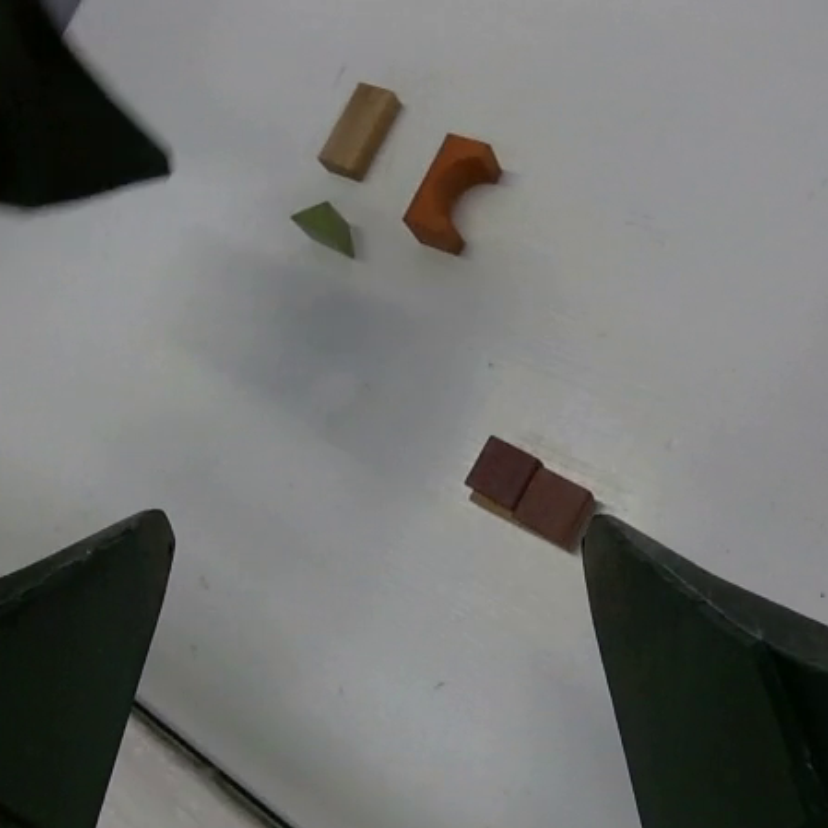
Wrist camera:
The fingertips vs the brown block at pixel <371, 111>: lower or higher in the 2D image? lower
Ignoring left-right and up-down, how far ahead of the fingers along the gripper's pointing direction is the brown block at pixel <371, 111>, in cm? 38.2 centimeters
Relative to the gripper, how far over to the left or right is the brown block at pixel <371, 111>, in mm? 16 millimeters to the left
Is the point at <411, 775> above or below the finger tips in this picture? below
